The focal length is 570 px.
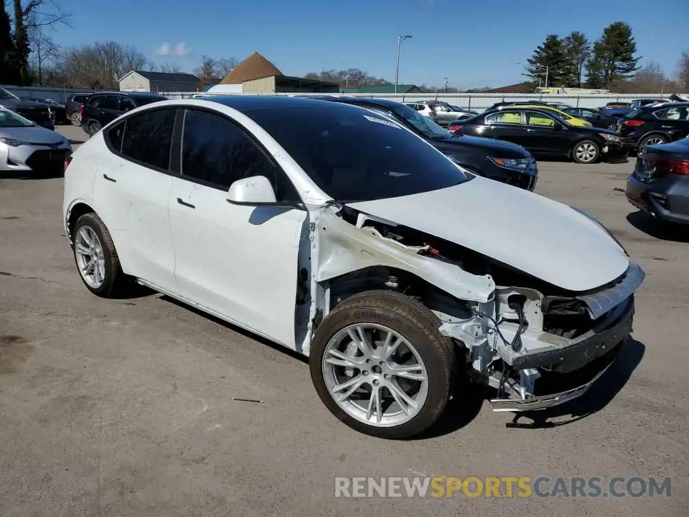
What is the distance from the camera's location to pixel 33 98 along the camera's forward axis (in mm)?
30938

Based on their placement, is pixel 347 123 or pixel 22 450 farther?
pixel 347 123

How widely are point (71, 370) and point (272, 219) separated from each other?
1.72 metres

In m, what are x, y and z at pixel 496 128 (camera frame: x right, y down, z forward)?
(4.26, -3.64, 15.93)

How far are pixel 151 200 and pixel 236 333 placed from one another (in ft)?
3.75

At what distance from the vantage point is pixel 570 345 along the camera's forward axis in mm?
2779

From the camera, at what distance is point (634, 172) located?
7570mm

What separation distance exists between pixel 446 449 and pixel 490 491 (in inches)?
13.5

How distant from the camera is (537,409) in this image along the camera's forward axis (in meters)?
2.79

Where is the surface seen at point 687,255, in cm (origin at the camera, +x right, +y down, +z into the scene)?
(391, -3, 648)

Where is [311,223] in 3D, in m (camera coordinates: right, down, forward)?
(-0.18, -0.19, 3.14)

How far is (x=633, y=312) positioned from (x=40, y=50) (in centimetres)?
5657

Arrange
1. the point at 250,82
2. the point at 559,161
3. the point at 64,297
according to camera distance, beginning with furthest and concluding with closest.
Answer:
1. the point at 250,82
2. the point at 559,161
3. the point at 64,297

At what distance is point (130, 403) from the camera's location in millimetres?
3340

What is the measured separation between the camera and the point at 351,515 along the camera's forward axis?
8.29ft

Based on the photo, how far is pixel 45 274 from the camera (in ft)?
18.2

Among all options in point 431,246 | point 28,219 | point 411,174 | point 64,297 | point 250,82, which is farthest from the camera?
point 250,82

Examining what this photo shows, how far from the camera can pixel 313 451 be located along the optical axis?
2932 mm

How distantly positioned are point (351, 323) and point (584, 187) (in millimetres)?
10138

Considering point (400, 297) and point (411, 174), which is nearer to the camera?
point (400, 297)

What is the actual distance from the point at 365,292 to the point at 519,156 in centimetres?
681

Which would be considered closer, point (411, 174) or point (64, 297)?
point (411, 174)

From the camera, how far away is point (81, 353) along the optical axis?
3.95 metres
